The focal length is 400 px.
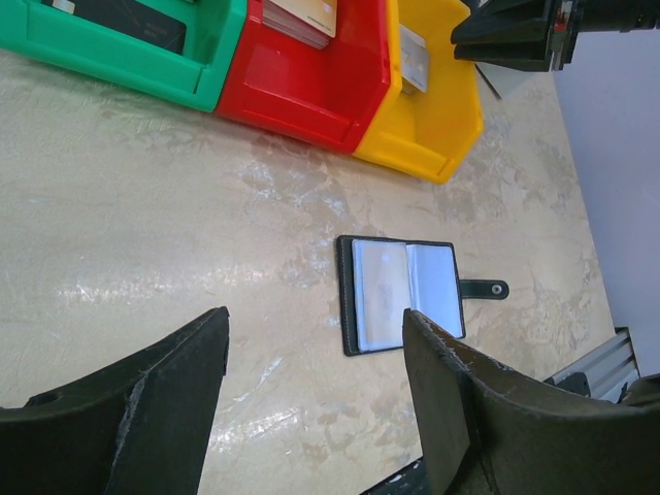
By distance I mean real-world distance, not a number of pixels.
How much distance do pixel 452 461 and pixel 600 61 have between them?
0.785m

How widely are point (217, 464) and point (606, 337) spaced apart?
2.102 ft

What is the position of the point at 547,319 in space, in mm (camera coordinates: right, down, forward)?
(286, 93, 542)

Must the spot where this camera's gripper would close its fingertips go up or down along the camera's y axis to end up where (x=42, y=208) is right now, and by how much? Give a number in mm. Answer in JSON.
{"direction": "up", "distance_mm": 49}

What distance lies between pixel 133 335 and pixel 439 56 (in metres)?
0.393

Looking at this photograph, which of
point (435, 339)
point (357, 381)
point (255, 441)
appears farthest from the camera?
point (357, 381)

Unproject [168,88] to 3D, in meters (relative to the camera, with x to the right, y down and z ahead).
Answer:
(-0.109, -0.105, 0.258)

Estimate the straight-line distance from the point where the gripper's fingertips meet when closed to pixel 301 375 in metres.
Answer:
0.180

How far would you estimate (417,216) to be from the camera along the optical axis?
0.423 m

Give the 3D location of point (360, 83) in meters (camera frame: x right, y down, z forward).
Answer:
(0.020, -0.139, 0.333)

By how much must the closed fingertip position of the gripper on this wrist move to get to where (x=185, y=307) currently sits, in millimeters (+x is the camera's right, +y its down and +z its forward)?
(-94, 14, 121)

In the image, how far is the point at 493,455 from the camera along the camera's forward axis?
0.067 meters

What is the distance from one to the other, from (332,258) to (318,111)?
0.395 feet

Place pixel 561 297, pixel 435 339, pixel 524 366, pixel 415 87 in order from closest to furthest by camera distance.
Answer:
1. pixel 435 339
2. pixel 415 87
3. pixel 524 366
4. pixel 561 297

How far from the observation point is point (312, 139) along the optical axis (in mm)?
323

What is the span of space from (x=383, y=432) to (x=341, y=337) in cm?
9.2

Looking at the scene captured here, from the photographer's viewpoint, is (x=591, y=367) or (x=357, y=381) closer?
(x=357, y=381)

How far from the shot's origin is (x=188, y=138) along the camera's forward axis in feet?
0.957

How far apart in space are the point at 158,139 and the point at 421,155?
0.743ft

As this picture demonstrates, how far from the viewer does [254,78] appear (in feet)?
1.086

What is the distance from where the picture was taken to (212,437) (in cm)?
26.5

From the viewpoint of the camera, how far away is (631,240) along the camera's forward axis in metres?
0.651

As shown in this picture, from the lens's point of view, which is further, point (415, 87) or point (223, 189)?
point (415, 87)

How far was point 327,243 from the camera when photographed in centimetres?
34.8

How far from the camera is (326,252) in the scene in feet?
1.134

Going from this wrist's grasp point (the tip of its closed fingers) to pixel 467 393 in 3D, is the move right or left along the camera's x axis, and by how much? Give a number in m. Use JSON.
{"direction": "right", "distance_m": 0.034}

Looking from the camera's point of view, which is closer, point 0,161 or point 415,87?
point 0,161
